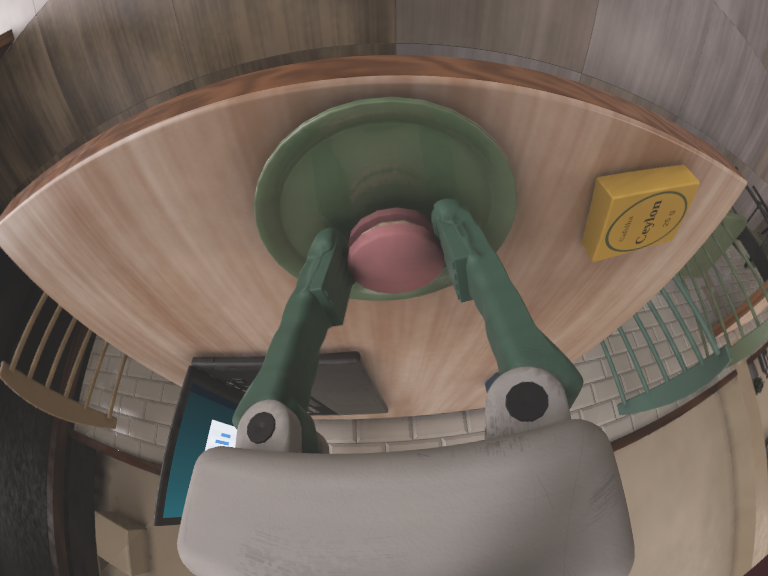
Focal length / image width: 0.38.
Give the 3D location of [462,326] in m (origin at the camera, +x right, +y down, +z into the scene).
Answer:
(0.075, 0.037, 0.270)

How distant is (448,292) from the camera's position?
8.60 inches

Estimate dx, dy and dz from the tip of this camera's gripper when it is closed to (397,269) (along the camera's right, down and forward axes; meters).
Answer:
(0.002, 0.014, -0.011)

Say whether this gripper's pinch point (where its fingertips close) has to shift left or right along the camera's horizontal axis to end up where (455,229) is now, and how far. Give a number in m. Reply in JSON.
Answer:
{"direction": "right", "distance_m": 0.023}

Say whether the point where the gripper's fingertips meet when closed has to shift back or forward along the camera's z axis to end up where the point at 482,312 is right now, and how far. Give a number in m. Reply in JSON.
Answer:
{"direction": "back", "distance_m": 0.041}

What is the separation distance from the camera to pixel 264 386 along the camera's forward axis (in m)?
0.078

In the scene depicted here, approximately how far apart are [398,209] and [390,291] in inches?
1.61

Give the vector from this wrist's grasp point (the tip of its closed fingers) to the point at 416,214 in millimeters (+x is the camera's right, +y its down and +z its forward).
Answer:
(10, -10, -14)

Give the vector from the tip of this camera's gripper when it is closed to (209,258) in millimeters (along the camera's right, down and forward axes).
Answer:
(-121, 2, 35)

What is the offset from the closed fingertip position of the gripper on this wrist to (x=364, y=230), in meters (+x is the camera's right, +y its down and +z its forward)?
(-0.012, -0.003, -0.010)

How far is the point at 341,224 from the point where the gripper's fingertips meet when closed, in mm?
28

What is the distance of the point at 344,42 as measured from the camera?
57.9cm

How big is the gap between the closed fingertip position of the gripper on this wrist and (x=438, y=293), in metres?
0.096

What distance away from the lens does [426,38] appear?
0.576 metres

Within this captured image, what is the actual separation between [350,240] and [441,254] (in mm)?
41

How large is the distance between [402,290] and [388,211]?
3.9 cm

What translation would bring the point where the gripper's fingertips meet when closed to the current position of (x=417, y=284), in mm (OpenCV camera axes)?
(12, 20, 1)

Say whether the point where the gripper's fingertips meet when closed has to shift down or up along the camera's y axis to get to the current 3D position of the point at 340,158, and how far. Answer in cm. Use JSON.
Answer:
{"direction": "up", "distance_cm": 3.2}

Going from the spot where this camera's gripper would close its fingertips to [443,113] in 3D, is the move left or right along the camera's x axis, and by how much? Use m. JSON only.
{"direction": "right", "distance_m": 0.017}

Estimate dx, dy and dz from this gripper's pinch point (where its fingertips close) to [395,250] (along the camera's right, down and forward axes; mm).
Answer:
(1, 6, -18)
